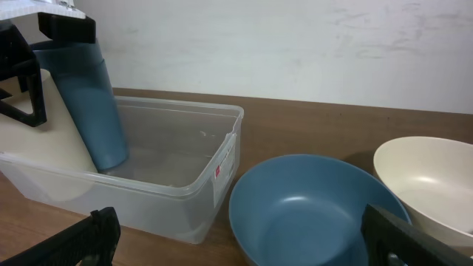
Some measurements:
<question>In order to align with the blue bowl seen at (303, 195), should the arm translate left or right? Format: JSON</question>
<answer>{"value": "right"}</answer>
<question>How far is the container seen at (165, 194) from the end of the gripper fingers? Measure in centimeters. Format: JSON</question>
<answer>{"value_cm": 14.6}</answer>
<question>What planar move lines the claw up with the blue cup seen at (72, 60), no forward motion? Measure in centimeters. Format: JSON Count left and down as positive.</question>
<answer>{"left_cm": 20.9, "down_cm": -2.9}</answer>
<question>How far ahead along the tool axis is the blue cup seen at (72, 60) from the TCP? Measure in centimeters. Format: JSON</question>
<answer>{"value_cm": 24.2}</answer>
